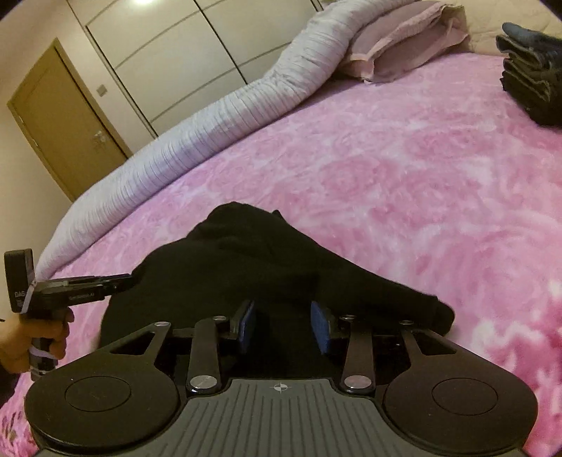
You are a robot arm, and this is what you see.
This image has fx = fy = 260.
Relative to the camera, the spot at pixel <172, 386> sits at a depth of 54 mm.
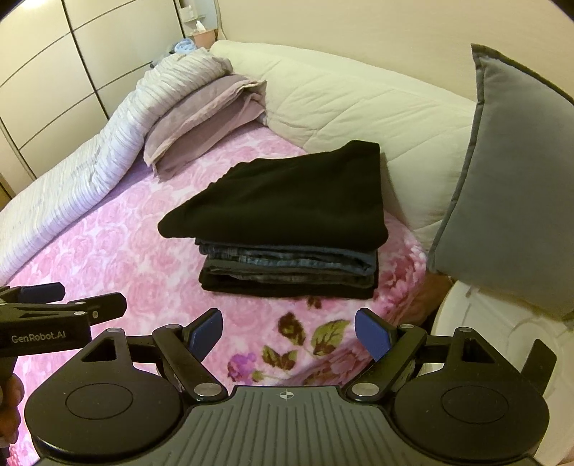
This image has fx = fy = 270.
Relative to the camera, the spot at pixel <391, 271> sits at a depth of 480 mm.
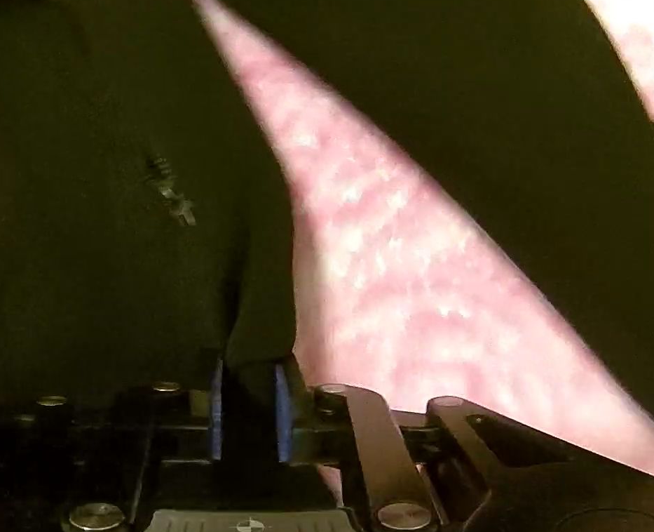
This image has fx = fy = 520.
Relative to the camera, the spot at pixel <397, 331> sits at a depth of 166 mm.
